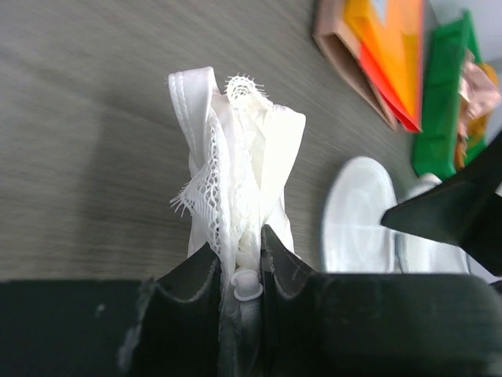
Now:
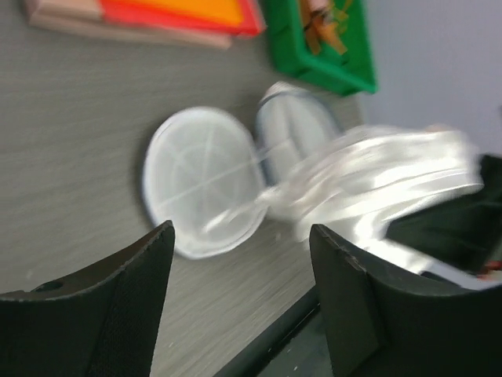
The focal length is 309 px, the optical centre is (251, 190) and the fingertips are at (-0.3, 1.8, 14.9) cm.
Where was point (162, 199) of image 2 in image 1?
[332, 220]
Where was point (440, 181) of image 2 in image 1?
out of view
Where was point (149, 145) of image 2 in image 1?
[342, 169]
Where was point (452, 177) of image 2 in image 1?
out of view
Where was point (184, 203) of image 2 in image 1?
[340, 234]
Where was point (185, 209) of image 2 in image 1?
[338, 239]
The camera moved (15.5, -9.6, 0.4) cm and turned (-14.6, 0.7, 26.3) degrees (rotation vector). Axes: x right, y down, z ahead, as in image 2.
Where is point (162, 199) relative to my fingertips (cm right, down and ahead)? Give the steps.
Match in image 1: (332, 220)
Lens distortion: small
Without the rotation = (332, 220) rotated by (14.6, -0.7, -26.3) degrees = (317, 104)
Disparity in x = 317 − 162 = 155 px
Pixels from centre = 317 − 251 = 66 px
Depth = (focal length × move right − pixels from centre × move ahead) / disparity = (309 × 15.5 − 66 × 0.4) / 155 = (4789.5 − 26.4) / 155 = 4763.1 / 155 = 30.7 cm
Right of the camera = (x − centre x) × depth / focal length = (162 − 251) × 30.7 / 309 = -8.8 cm
Down from the camera = (y − centre y) × depth / focal length = (199 − 190) × 30.7 / 309 = 0.9 cm
Offset = (right, down, depth) − fingertips = (-8.8, 0.9, 30.7) − (-0.3, 1.8, 14.9) = (-8.5, -0.9, 15.8) cm
Between the fingers? no
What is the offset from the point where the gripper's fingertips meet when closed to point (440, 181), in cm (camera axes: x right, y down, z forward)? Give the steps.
Match in image 1: out of view, so can't triangulate
Depth ≈ 24.3 cm
Right of the camera = (x − centre x) × depth / focal length = (440 − 251) × 24.3 / 309 = 14.9 cm
Down from the camera = (y − centre y) × depth / focal length = (181 − 190) × 24.3 / 309 = -0.7 cm
Offset = (right, down, depth) − fingertips = (14.9, -0.7, 24.3) − (-0.3, 1.8, 14.9) = (15.2, -2.5, 9.4) cm
Between the fingers? no
